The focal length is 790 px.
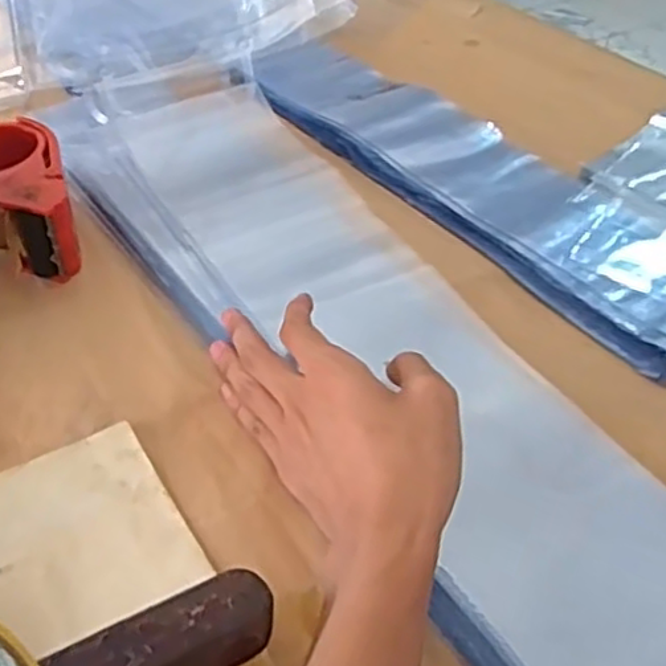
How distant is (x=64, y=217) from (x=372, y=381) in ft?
0.779

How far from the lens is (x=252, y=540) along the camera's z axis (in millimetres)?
391

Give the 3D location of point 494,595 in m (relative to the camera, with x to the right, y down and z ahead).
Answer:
(0.065, 0.112, 0.374)

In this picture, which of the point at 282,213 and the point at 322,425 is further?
the point at 282,213

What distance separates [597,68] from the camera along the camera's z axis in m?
0.792

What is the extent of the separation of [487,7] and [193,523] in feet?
2.215

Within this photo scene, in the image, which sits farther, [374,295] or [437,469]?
[374,295]

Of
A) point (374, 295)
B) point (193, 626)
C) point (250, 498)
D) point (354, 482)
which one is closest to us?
point (193, 626)

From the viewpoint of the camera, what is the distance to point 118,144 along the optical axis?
0.585m

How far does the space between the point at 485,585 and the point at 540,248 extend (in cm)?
25.4

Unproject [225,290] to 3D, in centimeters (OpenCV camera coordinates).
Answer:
(-6.8, -2.7, 48.8)

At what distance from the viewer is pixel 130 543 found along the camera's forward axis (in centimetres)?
38.2

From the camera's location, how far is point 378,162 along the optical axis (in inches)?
24.06

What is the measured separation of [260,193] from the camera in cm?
54.7

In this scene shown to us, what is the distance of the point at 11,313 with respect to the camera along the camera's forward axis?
1.596 ft

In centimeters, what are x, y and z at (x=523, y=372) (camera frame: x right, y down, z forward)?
(9.8, 2.0, 46.1)

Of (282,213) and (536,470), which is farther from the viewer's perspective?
(282,213)

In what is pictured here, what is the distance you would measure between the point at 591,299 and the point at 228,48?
0.369 metres

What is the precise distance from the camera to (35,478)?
1.282 feet

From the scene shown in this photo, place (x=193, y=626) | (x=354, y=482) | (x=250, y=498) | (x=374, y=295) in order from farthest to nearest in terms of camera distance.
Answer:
(x=374, y=295)
(x=250, y=498)
(x=354, y=482)
(x=193, y=626)

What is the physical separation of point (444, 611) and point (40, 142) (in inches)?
15.42

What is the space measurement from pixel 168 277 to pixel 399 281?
14.4 cm

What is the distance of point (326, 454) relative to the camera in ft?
1.230
